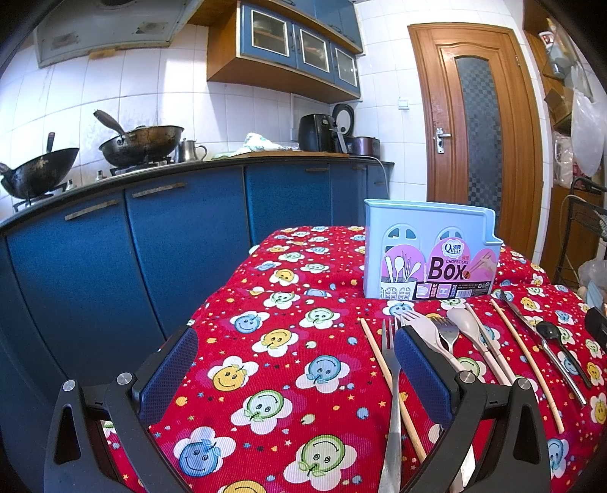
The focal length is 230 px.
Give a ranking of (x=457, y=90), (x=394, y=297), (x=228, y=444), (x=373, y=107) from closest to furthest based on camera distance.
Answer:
(x=228, y=444), (x=394, y=297), (x=457, y=90), (x=373, y=107)

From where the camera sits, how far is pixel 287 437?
4.55 inches

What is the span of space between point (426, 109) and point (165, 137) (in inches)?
60.81

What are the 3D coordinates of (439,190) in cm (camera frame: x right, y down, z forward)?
(94.9, -46.6, 132.9)

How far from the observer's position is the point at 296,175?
87.1 centimetres

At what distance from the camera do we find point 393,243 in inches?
9.43

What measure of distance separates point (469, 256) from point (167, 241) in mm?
660

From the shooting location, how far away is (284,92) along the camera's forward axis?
1288 mm

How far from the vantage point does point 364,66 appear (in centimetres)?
131.1

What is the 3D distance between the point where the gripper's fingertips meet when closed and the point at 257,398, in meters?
0.07

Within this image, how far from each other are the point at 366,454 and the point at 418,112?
70.21 inches

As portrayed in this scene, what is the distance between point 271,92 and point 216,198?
3.504 feet

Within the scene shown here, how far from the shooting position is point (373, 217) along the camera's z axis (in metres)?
0.24

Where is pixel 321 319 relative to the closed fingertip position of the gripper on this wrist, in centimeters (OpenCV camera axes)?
(2.4, 2.5, 9.9)

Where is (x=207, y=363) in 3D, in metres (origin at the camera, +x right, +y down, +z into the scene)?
(-0.077, 0.089, 0.175)

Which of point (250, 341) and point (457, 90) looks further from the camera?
point (457, 90)

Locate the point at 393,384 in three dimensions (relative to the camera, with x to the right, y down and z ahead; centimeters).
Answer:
(6.9, 9.0, 14.3)

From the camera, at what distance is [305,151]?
1.29 metres

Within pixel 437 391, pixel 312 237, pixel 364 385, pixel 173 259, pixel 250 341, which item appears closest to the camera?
pixel 437 391

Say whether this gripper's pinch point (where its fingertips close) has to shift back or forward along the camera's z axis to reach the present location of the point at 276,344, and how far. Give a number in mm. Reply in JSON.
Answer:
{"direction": "forward", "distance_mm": 70}

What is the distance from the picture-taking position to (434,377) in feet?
0.22

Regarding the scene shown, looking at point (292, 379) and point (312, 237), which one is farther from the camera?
point (312, 237)

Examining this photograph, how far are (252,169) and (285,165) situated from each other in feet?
0.49

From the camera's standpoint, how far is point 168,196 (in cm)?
54.1

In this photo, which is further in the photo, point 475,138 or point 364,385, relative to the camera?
point 475,138

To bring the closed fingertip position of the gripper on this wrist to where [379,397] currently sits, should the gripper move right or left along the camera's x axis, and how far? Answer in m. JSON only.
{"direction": "right", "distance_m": 0.057}

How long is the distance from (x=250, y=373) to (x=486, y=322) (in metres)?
0.24
